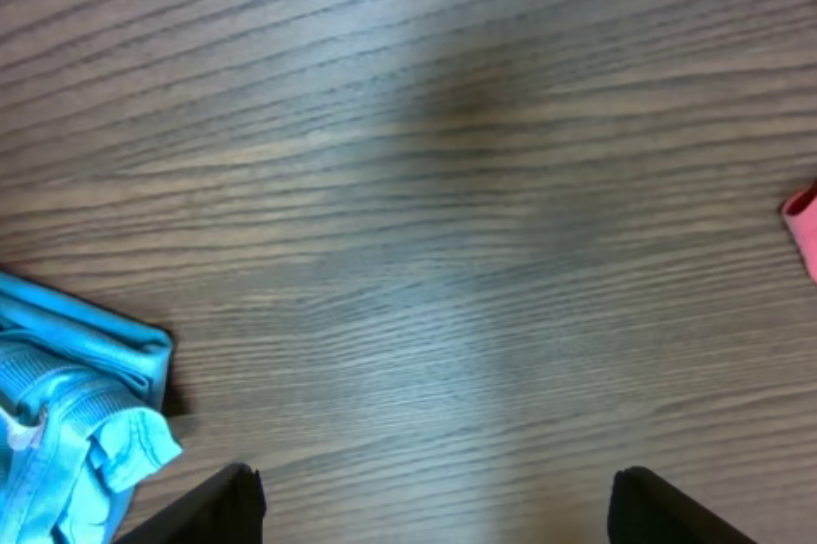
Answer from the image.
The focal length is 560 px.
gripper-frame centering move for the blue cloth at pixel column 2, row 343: left by 19.5cm, down by 5.2cm
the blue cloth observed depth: 24.6cm
